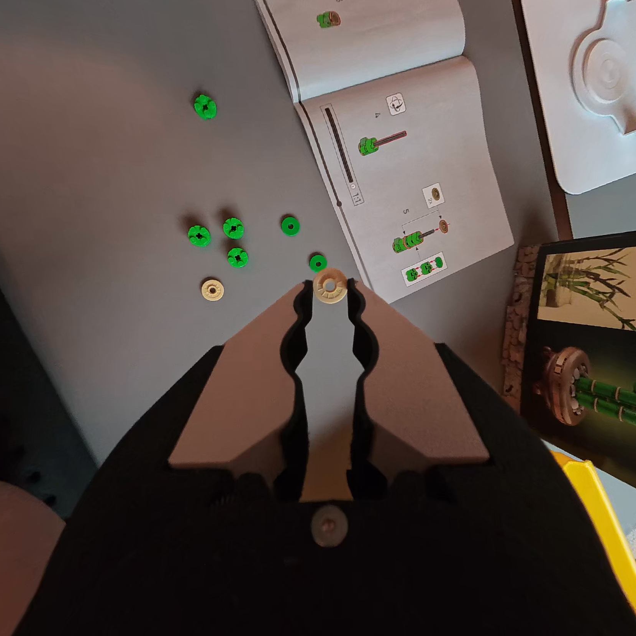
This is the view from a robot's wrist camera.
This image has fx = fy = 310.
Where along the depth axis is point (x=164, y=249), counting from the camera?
Measured from the camera, point (x=164, y=249) is 25.6 cm away.
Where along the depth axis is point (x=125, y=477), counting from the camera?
Measured from the camera, point (x=125, y=477) is 6.4 cm away.
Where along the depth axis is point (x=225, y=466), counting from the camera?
Measured from the camera, point (x=225, y=466) is 6.5 cm away.
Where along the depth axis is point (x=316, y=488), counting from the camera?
Measured from the camera, point (x=316, y=488) is 30.6 cm away.
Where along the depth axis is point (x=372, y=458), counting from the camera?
Measured from the camera, point (x=372, y=458) is 7.8 cm away.
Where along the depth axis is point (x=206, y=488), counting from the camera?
Measured from the camera, point (x=206, y=488) is 6.1 cm away.
